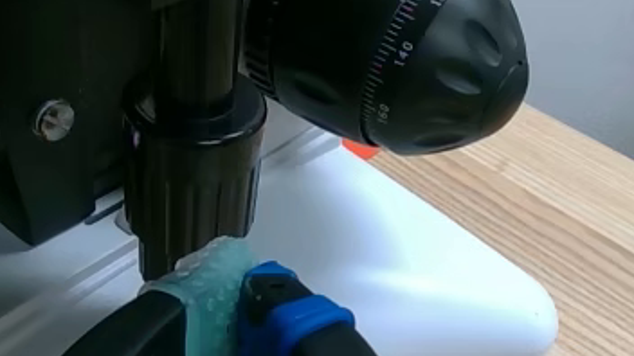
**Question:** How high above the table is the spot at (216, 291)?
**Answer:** Its height is 121 mm.

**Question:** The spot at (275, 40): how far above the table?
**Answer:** It's 125 mm up.

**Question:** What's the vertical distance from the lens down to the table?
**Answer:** The camera is at 208 mm.

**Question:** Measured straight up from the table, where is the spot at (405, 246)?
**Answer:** It's 52 mm up.

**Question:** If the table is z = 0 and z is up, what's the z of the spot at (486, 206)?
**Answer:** It's 0 mm up.

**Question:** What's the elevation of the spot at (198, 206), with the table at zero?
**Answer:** It's 117 mm up.

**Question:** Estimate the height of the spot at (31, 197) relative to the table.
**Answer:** Its height is 90 mm.

